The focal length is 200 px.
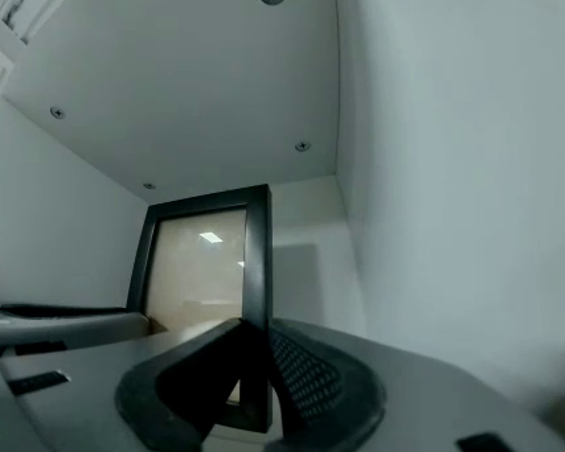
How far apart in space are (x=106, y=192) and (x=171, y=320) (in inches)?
6.63

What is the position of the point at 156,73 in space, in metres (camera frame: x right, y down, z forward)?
(-0.081, -0.102, 0.097)

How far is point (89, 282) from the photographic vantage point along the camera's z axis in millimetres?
140

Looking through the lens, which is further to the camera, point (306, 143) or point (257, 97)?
point (306, 143)

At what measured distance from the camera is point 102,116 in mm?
112

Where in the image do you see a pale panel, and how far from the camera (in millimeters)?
(199, 267), 131 millimeters

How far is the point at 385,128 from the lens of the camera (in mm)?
87

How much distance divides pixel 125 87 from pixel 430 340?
22.9 cm

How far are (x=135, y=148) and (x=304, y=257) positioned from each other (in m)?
0.198

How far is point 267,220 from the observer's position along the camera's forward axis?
0.133 meters

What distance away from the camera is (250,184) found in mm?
231

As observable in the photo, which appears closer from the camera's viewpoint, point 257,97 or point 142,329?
point 142,329

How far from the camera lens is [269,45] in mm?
97

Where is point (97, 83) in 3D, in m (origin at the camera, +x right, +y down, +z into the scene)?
(-0.127, -0.102, 0.087)

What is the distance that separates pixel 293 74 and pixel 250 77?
29mm

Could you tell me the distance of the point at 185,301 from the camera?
125 millimetres

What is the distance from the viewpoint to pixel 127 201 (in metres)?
0.206

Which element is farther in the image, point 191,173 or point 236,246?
point 191,173
